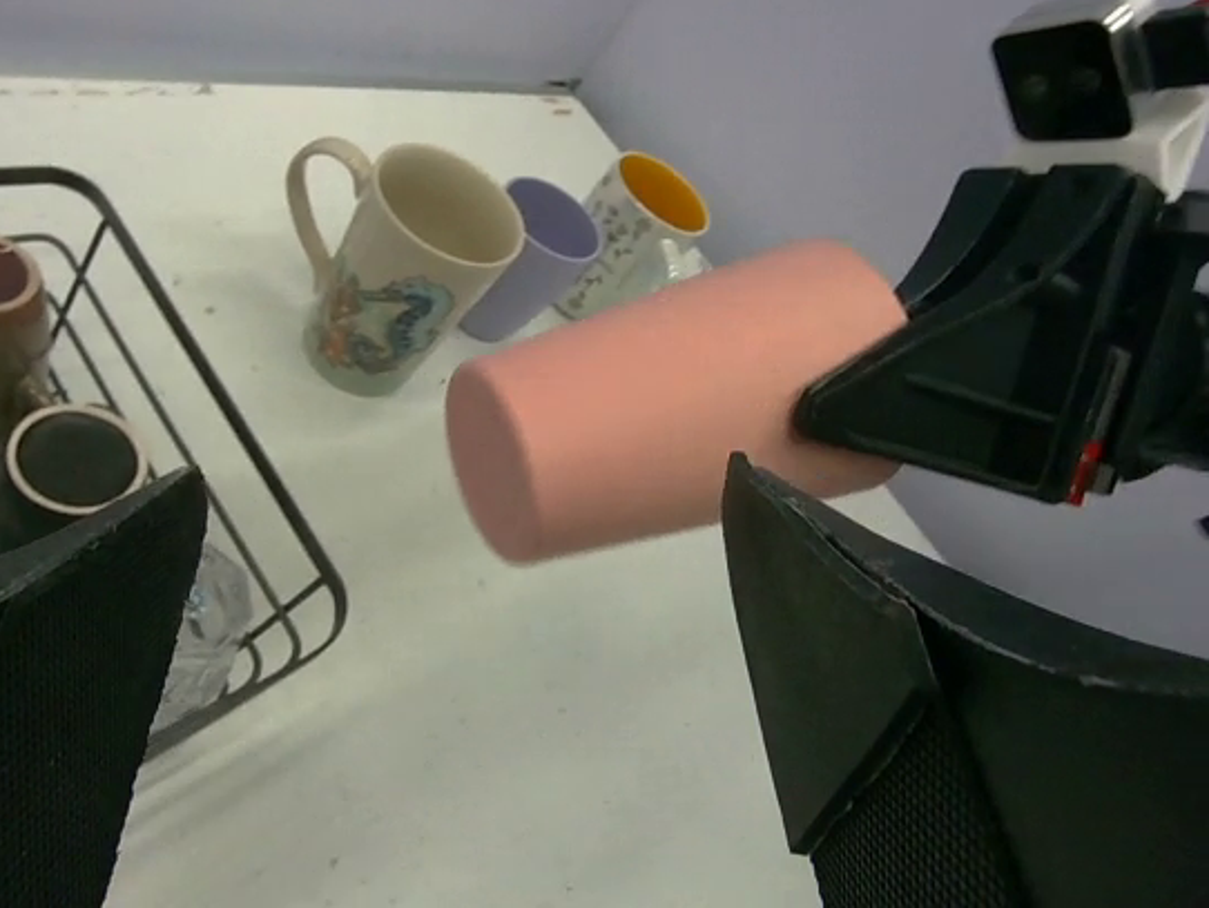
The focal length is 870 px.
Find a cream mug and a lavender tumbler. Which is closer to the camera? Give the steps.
Cream mug: pixel (409, 250), depth ≈ 45.3 cm
Lavender tumbler: pixel (563, 237), depth ≈ 61.8 cm
Comparison: 45.3 < 61.8
Closer to the camera: cream mug
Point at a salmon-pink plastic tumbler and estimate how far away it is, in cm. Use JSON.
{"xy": [592, 433], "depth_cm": 23.1}
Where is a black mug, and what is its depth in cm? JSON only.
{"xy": [72, 460], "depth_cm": 32.4}
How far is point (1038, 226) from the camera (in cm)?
25.4
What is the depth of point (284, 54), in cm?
72.4
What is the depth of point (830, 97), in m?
0.824
